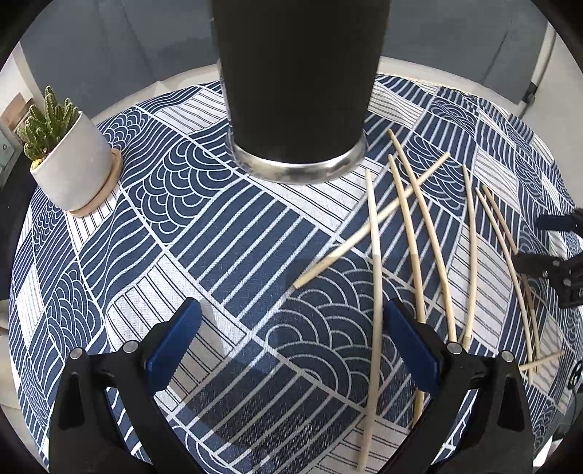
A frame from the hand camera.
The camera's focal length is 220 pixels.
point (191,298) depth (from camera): 10 cm
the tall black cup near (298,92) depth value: 10 cm
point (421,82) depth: 25 cm
